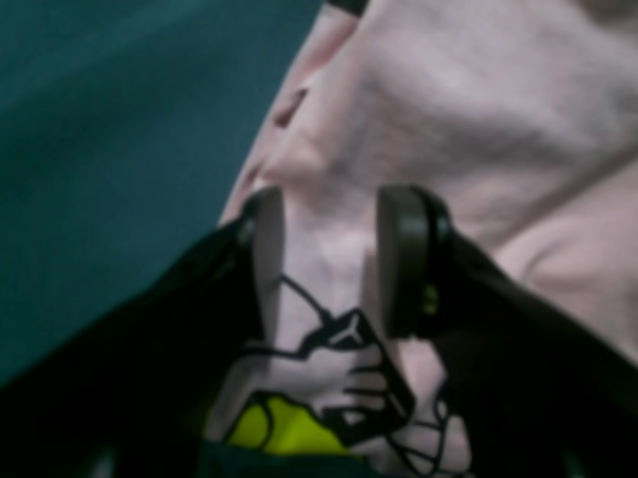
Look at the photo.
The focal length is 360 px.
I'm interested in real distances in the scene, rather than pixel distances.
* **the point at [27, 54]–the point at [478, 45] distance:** 16cm
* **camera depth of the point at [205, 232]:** 14cm
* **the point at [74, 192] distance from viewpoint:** 14cm
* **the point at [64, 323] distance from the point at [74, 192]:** 5cm
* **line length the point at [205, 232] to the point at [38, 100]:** 7cm
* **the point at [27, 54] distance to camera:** 13cm
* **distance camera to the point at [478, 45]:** 12cm
